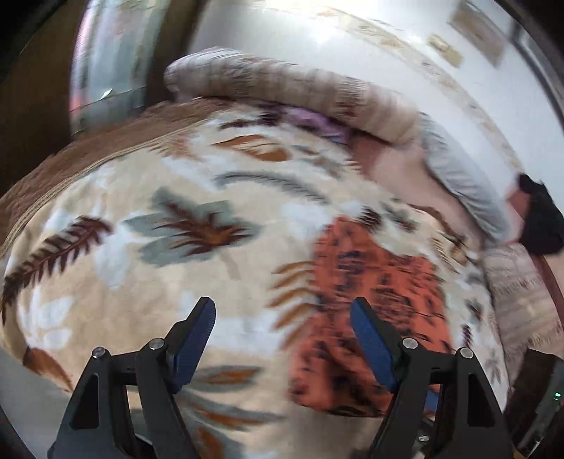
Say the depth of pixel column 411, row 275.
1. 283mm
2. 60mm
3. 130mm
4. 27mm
1. 283mm

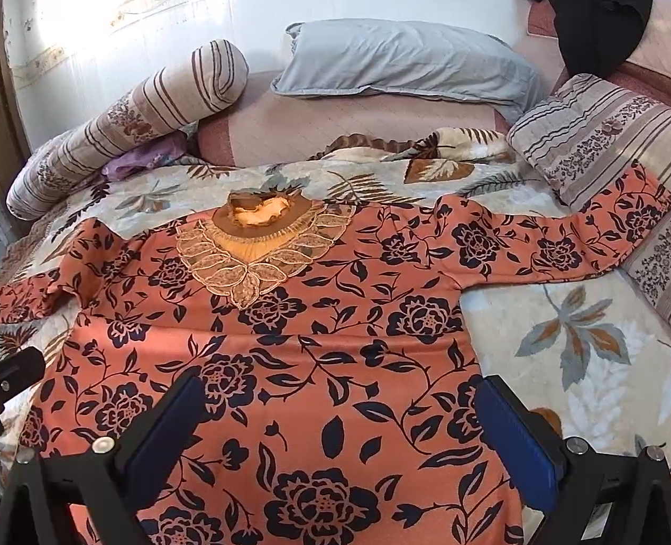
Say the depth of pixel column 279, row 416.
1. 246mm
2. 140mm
1. 246mm

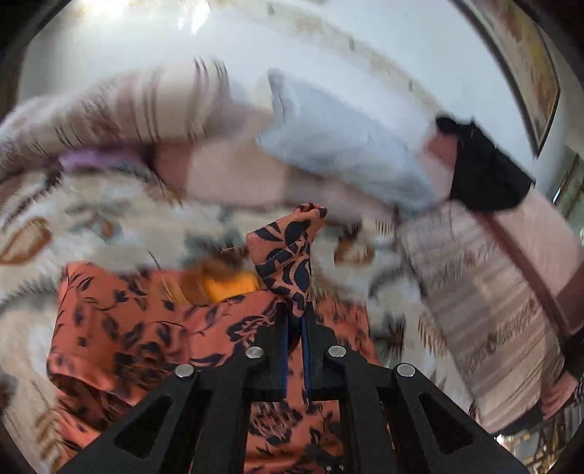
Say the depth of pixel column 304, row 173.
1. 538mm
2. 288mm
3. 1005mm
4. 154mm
1. 538mm

